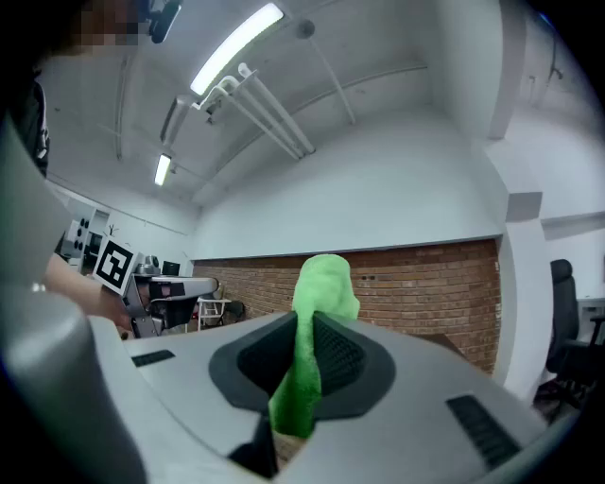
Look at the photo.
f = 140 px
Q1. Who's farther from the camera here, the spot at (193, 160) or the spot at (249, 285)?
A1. The spot at (193, 160).

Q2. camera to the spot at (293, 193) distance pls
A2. ~1.66 m.

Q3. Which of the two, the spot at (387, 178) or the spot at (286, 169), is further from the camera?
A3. The spot at (286, 169).

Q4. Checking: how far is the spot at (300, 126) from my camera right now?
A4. ~1.60 m.

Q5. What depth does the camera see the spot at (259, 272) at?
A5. ~1.82 m.

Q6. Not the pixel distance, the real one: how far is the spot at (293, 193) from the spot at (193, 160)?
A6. ~2.40 m.

